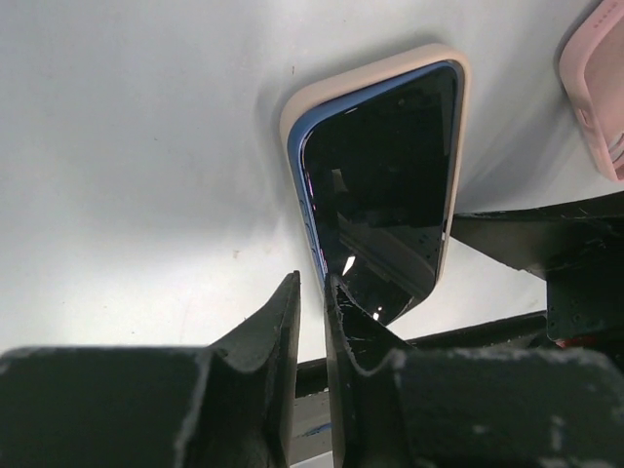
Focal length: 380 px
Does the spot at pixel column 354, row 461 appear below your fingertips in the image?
Yes.

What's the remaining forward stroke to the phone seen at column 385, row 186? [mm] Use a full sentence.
Measured along the approach axis, the fingertips are short of the phone seen at column 385, row 186 by 30 mm.

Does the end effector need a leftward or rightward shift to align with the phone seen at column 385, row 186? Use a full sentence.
Relative to my fingers, the phone seen at column 385, row 186 is on my right.

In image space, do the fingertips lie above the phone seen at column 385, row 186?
No.

